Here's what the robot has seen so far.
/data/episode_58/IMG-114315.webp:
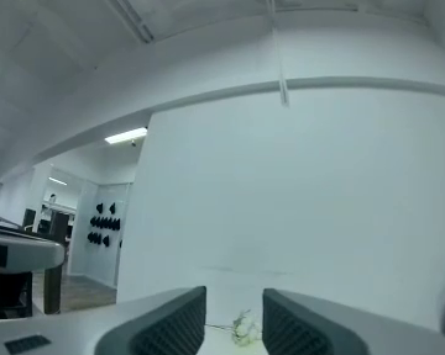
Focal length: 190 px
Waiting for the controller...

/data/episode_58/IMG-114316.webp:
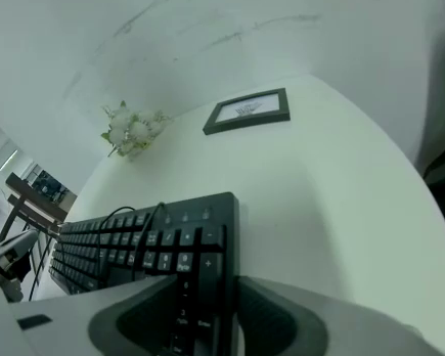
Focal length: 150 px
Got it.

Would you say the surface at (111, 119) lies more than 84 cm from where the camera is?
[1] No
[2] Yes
1
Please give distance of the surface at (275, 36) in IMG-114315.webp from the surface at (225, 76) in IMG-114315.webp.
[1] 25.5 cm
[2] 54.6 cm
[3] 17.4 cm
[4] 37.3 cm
2
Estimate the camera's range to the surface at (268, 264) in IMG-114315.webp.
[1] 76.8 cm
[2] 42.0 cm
1
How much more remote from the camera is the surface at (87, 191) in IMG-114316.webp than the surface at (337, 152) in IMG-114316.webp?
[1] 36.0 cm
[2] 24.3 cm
2
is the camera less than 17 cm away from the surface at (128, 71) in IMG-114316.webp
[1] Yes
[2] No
2
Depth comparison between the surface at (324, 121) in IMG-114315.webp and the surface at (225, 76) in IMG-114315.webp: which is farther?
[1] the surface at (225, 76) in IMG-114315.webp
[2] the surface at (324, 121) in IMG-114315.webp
1
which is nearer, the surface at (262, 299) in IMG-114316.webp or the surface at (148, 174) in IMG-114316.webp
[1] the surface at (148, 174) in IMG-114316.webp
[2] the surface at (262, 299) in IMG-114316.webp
2
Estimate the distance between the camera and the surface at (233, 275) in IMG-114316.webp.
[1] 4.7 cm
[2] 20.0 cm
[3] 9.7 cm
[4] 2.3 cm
3
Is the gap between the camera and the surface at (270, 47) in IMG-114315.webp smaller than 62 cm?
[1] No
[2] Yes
1
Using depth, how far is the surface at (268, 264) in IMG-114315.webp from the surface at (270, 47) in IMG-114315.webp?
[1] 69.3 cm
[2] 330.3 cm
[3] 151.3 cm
3
